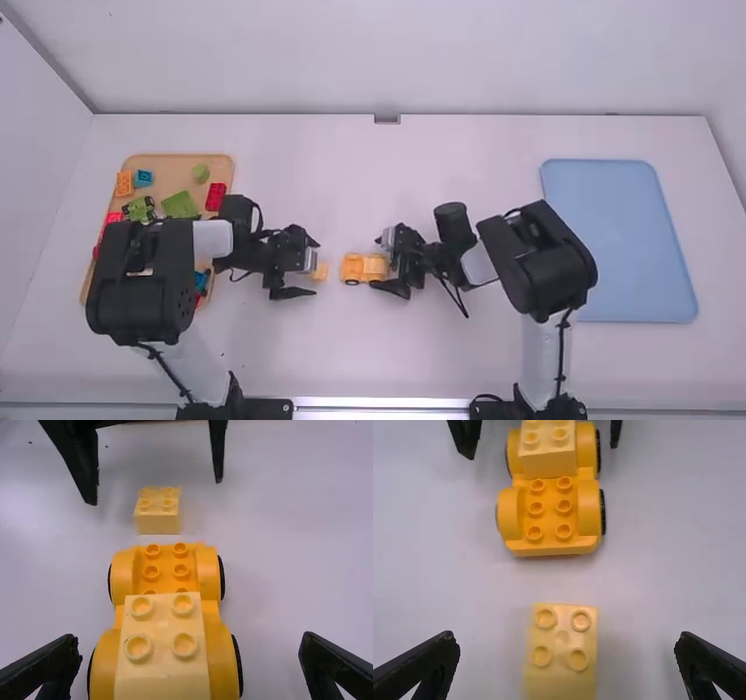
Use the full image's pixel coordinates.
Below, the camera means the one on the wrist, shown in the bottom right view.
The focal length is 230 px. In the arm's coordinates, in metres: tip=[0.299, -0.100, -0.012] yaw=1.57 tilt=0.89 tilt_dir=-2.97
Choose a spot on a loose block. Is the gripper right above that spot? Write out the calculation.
Loose block: at (562, 654)
Going straight down, the gripper lands at: (568, 645)
Error right in the image ≈ -0.003 m
Error up in the image ≈ -0.003 m
Image right, in the arm's axes = (cos(yaw), sin(yaw)) = (cos(1.57), sin(1.57)) = (0.001, 1.000)
Image up, in the arm's axes = (-sin(yaw), cos(yaw)) = (-1.000, 0.001)
Move = error right × image right + error up × image up = -0.003 × (0.001, 1.000) + (-0.003) × (-1.000, 0.001) = (0.003, -0.003) m
Goal = tip + move = (0.299, -0.100) + (0.003, -0.003) = (0.302, -0.103) m
Distance to move = √(0.003² + (-0.003)²) = 0.004 m
Lined up (within 0.02 m)? 0.004 < 0.02, so yes
